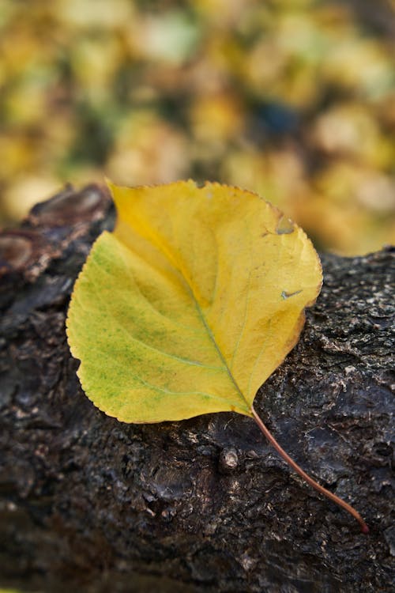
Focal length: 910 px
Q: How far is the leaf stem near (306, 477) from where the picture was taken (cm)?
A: Maybe 20.5cm.
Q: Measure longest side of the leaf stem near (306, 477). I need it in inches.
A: That's around 1.5in.
